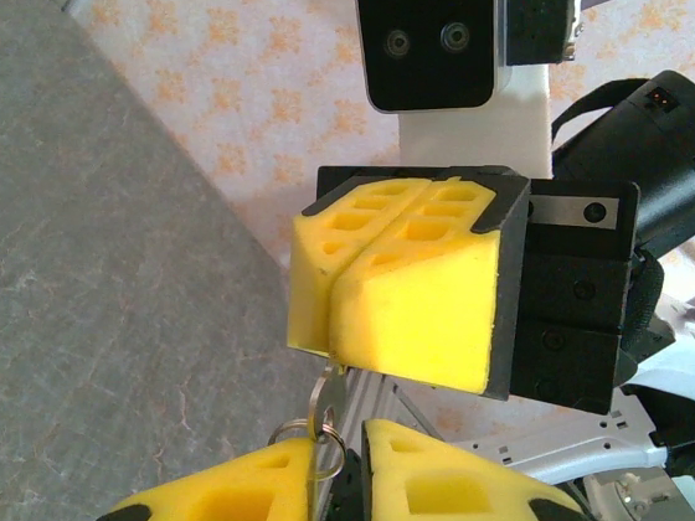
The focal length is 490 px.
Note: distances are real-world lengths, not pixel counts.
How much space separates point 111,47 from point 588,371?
819 mm

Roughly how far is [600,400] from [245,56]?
68.6 cm

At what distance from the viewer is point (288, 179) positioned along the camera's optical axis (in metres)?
0.749

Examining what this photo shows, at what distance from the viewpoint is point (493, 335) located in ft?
0.323

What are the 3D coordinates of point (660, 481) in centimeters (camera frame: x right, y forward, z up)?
(76.9, 120.5, -54.4)

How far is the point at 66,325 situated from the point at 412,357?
1.378 feet

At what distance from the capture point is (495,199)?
0.381 ft

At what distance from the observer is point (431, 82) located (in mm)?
155

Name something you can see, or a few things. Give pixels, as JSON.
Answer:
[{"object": "small silver key", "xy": [328, 395]}]

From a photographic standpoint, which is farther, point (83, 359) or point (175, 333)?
point (175, 333)

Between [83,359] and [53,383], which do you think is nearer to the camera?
[53,383]

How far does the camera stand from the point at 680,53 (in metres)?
0.575

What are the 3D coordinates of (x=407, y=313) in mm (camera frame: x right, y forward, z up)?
(11, 91, -10)

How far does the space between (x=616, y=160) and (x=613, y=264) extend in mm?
76

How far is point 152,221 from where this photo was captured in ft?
1.917

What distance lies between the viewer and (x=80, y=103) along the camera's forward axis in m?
0.599

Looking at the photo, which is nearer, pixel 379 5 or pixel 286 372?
pixel 379 5

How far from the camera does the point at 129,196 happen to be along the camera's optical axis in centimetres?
57.6
